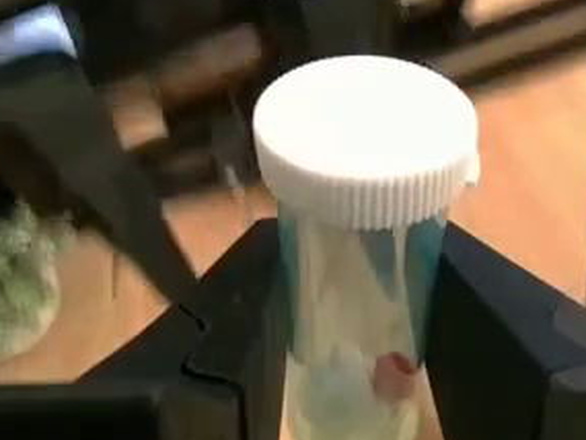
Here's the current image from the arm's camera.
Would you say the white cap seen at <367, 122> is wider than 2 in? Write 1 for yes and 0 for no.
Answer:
0
